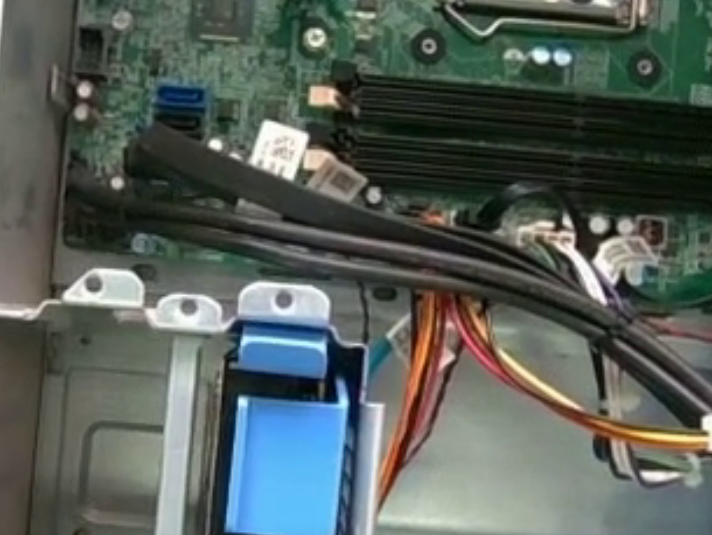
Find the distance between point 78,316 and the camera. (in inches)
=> 7.2 in.
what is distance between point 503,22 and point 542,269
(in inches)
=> 4.0 in.
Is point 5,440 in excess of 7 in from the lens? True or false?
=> True.
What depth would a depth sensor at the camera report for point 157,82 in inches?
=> 12.3 in.
